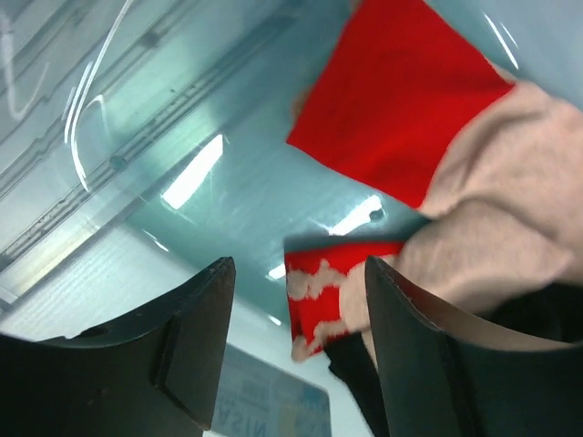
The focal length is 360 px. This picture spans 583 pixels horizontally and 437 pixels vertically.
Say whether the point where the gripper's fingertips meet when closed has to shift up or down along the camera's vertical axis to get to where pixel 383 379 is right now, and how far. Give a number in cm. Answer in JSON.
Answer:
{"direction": "down", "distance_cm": 3.3}

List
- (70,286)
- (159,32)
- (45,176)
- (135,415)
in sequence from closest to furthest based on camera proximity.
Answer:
(135,415) → (159,32) → (45,176) → (70,286)

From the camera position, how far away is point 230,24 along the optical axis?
15.2 cm

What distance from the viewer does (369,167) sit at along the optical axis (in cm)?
16.9

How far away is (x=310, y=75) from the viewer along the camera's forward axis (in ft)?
0.539

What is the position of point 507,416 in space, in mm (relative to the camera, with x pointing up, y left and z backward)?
(-29, -31, -52)

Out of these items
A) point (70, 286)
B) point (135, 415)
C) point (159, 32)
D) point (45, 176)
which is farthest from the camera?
point (70, 286)

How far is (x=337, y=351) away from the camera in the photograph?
22.6 cm

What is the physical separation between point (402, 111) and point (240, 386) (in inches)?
6.31

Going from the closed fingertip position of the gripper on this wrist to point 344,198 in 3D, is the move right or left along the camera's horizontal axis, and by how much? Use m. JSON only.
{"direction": "right", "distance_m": 0.025}

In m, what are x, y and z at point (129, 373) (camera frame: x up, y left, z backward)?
(-0.026, 0.028, -0.059)

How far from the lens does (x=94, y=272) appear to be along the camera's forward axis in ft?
0.675

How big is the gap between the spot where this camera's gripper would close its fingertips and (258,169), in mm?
62

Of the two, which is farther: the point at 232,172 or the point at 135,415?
the point at 232,172

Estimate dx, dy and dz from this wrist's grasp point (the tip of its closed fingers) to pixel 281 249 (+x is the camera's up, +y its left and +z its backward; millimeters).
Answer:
(2, 9, -55)

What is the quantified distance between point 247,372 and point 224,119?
0.137 metres

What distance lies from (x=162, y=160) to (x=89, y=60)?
0.053 metres

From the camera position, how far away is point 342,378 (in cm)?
22.7

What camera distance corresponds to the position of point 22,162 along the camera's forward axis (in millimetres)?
176

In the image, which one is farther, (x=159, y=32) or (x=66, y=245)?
(x=66, y=245)

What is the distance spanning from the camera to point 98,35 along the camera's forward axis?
0.149 m

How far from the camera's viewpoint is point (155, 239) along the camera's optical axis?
19.9 centimetres

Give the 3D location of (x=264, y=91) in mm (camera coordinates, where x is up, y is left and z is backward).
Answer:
(61, 15, -169)

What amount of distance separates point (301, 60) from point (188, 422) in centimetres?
14.8

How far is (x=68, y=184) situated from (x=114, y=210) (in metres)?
0.025

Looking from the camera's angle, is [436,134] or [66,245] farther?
[66,245]

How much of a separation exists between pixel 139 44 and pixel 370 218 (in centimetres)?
13.9
